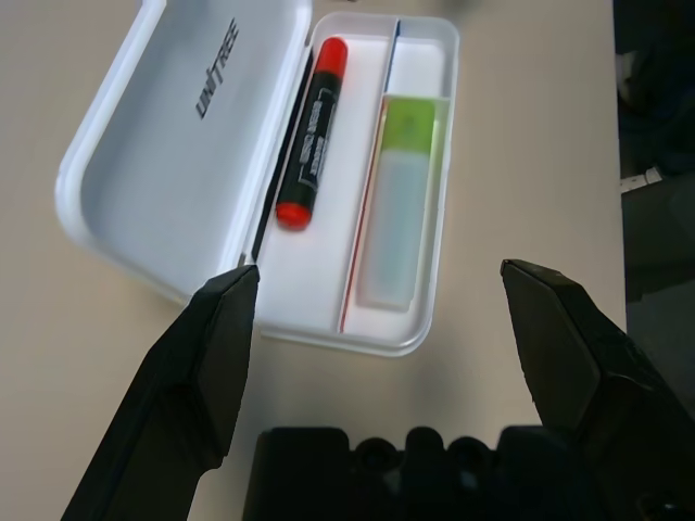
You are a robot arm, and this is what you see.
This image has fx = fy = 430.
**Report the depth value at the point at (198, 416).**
8.2 centimetres

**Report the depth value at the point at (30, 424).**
17.7 centimetres

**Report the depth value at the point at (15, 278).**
20.4 centimetres

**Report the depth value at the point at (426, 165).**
21.2 centimetres

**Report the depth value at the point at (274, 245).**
20.5 centimetres

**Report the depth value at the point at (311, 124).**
22.1 centimetres

